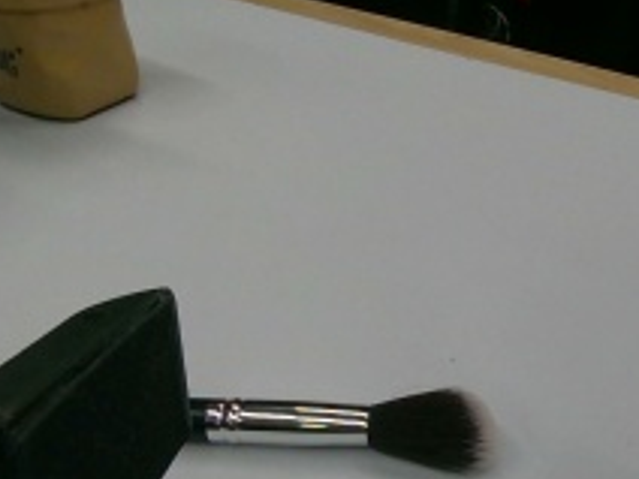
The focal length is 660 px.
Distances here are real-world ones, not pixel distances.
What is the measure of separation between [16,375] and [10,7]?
0.33 metres

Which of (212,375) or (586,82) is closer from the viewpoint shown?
(212,375)

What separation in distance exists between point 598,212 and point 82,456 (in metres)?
0.26

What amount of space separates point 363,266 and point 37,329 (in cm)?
11.5

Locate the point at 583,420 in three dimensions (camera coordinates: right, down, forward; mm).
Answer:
(80, 55, 186)

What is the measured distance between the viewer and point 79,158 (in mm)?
350

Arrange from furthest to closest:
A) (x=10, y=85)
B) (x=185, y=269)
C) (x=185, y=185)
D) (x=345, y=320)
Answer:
(x=10, y=85), (x=185, y=185), (x=185, y=269), (x=345, y=320)

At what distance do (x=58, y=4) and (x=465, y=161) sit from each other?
0.21 metres

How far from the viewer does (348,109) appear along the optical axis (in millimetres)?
385

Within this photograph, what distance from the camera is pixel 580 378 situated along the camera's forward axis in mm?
200

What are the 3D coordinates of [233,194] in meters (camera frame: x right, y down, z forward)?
(-0.037, -0.020, 0.312)

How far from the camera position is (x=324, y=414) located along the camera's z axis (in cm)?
18.4

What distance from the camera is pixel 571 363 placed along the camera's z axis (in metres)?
0.21

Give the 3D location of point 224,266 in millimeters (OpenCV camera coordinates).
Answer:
(-35, 11, 266)

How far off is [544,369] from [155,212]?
182 mm

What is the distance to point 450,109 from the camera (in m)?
0.38

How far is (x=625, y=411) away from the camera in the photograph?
18.7 cm

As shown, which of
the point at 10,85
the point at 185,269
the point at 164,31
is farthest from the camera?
the point at 164,31

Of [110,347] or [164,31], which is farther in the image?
[164,31]

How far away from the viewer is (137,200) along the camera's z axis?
1.026 feet

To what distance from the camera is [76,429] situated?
6.7cm

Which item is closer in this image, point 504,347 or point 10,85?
point 504,347

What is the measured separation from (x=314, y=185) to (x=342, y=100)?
100 millimetres
